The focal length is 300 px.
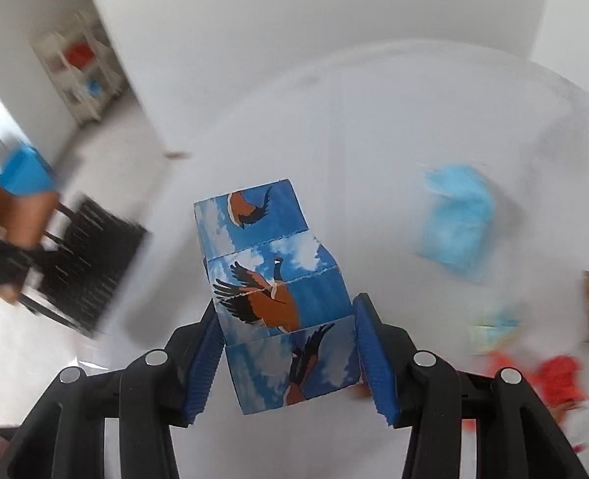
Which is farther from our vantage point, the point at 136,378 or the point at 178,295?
the point at 178,295

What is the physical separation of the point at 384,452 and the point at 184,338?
230 mm

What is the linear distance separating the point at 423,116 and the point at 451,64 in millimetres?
218

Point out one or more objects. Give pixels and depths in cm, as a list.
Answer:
- bird-printed carton [275,294]: 10.9 cm

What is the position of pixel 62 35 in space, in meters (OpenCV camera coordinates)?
(-1.553, -1.336, 1.213)

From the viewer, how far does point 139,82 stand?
1.070m

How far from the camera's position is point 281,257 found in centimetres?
11.7

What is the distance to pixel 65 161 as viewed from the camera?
5.460 ft

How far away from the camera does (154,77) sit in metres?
1.050

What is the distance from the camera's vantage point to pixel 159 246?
334mm

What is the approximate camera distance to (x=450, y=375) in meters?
0.067

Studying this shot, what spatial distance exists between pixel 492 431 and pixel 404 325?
224 millimetres

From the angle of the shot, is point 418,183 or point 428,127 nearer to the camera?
point 418,183

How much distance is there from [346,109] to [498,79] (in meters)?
0.362

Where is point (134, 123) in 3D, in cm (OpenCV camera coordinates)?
(-107.8, -76.8, 173.1)

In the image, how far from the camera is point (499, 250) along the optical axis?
0.949ft

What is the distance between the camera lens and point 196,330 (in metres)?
0.091

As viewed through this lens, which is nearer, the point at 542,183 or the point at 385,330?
the point at 385,330
